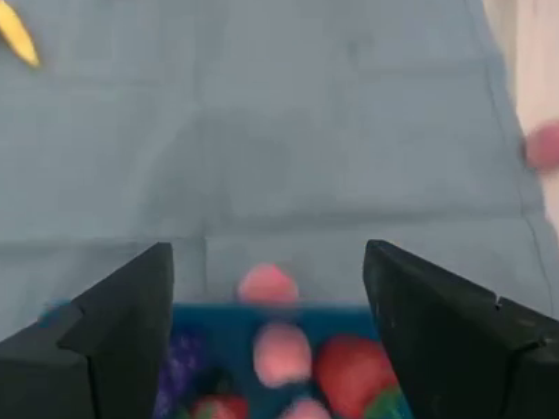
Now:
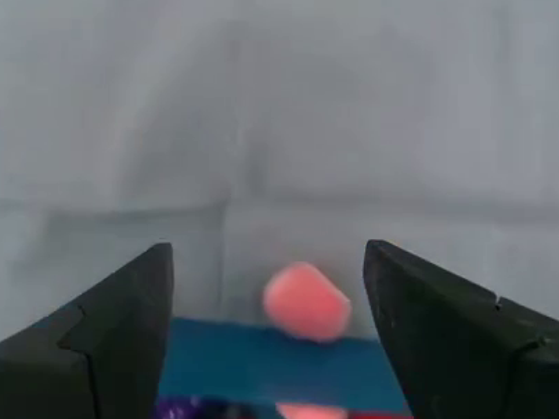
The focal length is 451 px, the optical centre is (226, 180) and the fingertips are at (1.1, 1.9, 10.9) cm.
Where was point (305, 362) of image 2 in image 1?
[271, 332]
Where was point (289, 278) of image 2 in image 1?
[255, 275]
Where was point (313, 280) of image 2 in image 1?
[272, 269]
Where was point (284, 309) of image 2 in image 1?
[253, 296]
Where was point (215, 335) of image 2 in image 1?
[206, 314]
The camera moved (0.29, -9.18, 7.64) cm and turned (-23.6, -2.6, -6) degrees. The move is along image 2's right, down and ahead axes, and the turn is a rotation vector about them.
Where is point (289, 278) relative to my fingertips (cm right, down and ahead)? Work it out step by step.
In image 1: (255, 275)
Lens distortion: small
Without the rotation = (255, 275) rotated by (23.6, 2.6, 6) degrees = (276, 91)
Disparity in y = 91 − 278 = -187 px
Pixels from centre = 91 − 180 = -89 px
Depth = (focal length × move down − pixels from centre × move ahead) ÷ disparity = (451 × (-9.18) − (-89) × 7.64) ÷ (-187) = (-4140.18 − (-679.96)) ÷ (-187) = -3460.22 ÷ (-187) = 18.5 cm
Right of the camera = (x − centre x) × depth ÷ focal length = (289 − 226) × 18.5 ÷ 451 = 2.6 cm
Down from the camera = (y − centre y) × depth ÷ focal length = (278 − 180) × 18.5 ÷ 451 = 4.0 cm
Offset = (right, down, depth) − fingertips = (2.6, 4.0, 18.5) − (1.1, 1.9, 10.9) = (1.5, 2.1, 7.6) cm
Would the fingertips close on that exact spot? no
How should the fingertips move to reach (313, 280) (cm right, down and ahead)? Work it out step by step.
In image 1: (272, 269)
Lens distortion: small
Without the rotation = (272, 269) rotated by (23.6, 2.6, 6) degrees = (293, 86)
Disparity in y = 86 − 280 = -194 px
Pixels from centre = 86 − 180 = -94 px
Depth = (focal length × move down − pixels from centre × move ahead) ÷ disparity = (451 × (-9.18) − (-94) × 7.64) ÷ (-194) = (-4140.18 − (-718.16)) ÷ (-194) = -3422.02 ÷ (-194) = 17.6 cm
Right of the camera = (x − centre x) × depth ÷ focal length = (313 − 226) × 17.6 ÷ 451 = 3.4 cm
Down from the camera = (y − centre y) × depth ÷ focal length = (280 − 180) × 17.6 ÷ 451 = 3.9 cm
Offset = (right, down, depth) − fingertips = (3.4, 3.9, 17.6) − (1.1, 1.9, 10.9) = (2.3, 2.0, 6.7) cm
Would the fingertips close on that exact spot? no
